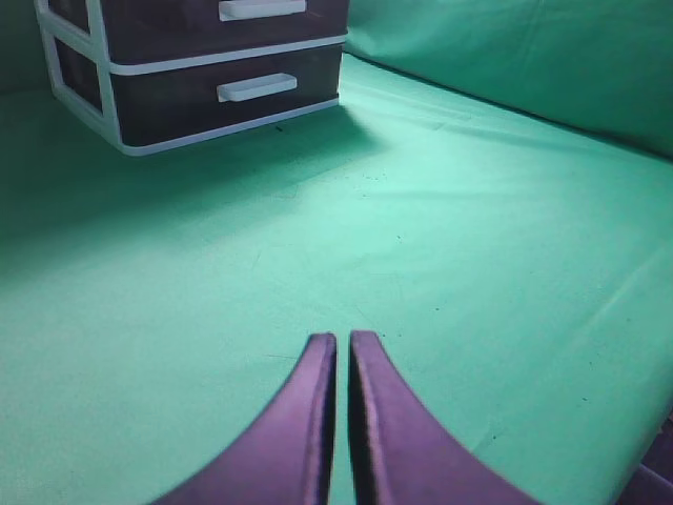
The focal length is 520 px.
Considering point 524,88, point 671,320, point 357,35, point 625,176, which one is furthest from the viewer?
point 357,35

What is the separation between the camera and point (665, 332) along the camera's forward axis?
16.83 inches

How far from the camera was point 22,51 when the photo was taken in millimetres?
673

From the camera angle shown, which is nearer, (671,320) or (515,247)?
(671,320)

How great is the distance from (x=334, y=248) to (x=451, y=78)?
0.499 meters

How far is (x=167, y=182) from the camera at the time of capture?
552 millimetres

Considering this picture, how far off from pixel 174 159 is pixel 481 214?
0.349 m

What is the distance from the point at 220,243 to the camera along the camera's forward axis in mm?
473

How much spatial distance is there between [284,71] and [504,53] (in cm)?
33.9

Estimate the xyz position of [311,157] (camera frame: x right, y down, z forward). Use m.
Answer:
(-0.030, -0.095, 0.629)

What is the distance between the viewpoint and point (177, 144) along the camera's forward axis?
0.617 meters

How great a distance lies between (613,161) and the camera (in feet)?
2.283

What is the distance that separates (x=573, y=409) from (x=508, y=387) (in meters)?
0.044

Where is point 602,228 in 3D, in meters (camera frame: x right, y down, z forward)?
(0.282, -0.007, 0.554)

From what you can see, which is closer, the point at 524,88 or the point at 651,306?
the point at 651,306

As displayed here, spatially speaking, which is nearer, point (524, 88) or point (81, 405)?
point (81, 405)

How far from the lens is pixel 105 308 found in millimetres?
394

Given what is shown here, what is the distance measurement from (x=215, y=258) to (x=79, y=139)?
27.9cm

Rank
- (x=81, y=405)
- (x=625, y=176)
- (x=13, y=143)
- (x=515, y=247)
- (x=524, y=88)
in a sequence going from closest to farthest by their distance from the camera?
(x=81, y=405) → (x=515, y=247) → (x=13, y=143) → (x=625, y=176) → (x=524, y=88)

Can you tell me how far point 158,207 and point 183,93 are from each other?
157 millimetres

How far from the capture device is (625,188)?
0.634 m

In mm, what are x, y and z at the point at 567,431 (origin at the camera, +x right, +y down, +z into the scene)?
(151, 128, 341)

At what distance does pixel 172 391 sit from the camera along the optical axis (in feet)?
1.119
